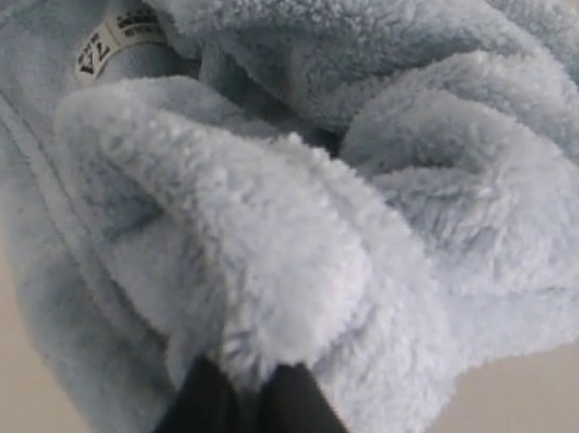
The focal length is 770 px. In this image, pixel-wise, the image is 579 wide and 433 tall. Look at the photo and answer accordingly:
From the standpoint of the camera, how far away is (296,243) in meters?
0.12

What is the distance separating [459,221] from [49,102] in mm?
183

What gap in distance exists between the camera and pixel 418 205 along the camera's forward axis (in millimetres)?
166

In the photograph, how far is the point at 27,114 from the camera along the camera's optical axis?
0.29 metres

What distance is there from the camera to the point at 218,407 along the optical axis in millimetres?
95

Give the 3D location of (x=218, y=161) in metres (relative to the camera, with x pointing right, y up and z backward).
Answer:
(-0.012, 0.009, -0.131)

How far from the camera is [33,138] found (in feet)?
0.94

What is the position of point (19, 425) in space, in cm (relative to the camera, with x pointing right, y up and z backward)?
(-9.8, -7.6, -27.9)

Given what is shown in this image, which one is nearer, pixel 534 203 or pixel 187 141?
pixel 187 141

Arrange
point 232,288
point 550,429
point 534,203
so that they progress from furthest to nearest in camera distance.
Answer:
point 550,429, point 534,203, point 232,288

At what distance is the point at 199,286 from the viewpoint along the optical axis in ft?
0.41

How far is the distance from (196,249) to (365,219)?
0.03m

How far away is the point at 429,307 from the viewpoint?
0.14 meters

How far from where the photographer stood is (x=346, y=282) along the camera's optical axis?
4.84 inches

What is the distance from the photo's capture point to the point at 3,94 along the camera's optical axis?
29.6 cm

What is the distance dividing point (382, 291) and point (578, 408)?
165 mm

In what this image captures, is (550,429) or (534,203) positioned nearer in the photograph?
(534,203)

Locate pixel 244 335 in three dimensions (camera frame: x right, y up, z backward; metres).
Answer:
(-0.006, -0.017, -0.112)

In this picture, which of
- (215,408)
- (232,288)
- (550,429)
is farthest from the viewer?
(550,429)

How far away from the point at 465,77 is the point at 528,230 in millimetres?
44

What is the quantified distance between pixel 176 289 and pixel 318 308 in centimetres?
2.8

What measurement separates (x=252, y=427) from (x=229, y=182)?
4.2 centimetres
